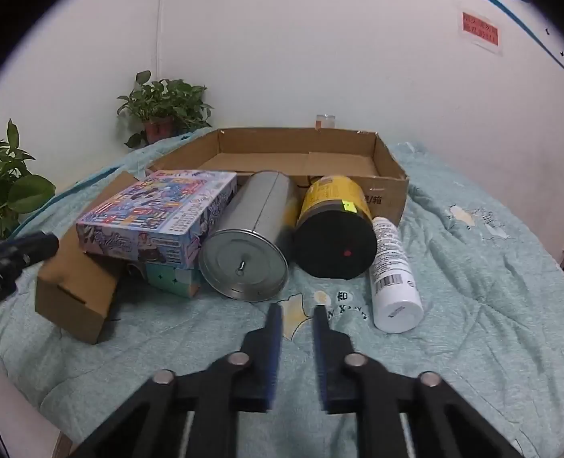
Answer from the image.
> How far away does the surface at (x=170, y=315) sit from the point where this was shot (m)? A rough figure will do. Leave out the unit.
0.22
> So how far away from us is the puzzle box @ (x=162, y=208) in this picture (m)? A rough figure will do. Leave out the unit.
0.22
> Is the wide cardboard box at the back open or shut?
The wide cardboard box at the back is open.
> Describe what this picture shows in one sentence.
Several boxes and cylindrical containers are grouped together on a cloth-covered surface, with potted plants behind and to the left, a pale wall in the background and black gripper fingers in the foreground.
> quick check: the surface at (x=264, y=359) or the tin @ (x=251, y=237) closer to cam?
surface at (x=264, y=359)
> Tell me how far into the scene the surface at (x=395, y=285) sits, measured from the camera. Measure in m. A rough figure will do. Leave out the unit.
0.20
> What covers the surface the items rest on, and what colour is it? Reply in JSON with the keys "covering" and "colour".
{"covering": "cloth", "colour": "light blue"}
